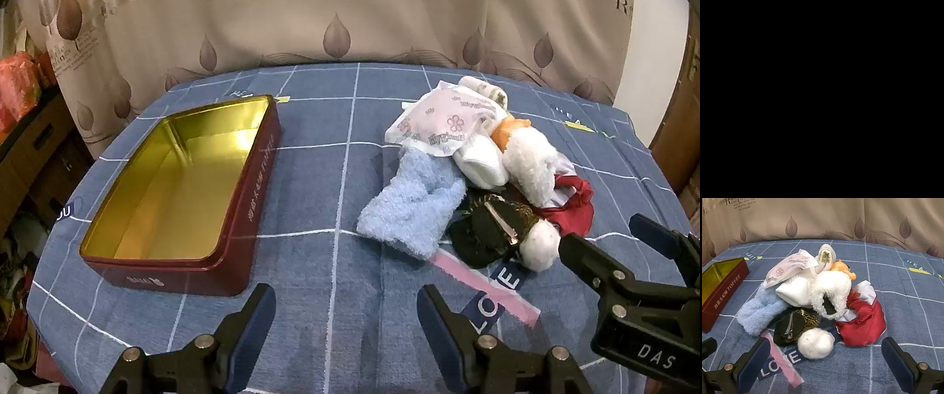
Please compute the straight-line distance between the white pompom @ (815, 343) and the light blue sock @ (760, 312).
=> approx. 10.6 centimetres
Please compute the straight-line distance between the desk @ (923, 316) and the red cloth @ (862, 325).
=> approx. 14.9 centimetres
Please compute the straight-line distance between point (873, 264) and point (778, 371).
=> approx. 33.7 centimetres
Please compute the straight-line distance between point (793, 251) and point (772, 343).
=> approx. 32.9 centimetres
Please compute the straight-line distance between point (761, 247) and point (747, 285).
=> approx. 26.3 centimetres
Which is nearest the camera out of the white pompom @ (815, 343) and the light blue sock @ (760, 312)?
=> the white pompom
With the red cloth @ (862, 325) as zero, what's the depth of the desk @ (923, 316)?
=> approx. 3.5 centimetres
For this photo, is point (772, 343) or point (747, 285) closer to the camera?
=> point (772, 343)
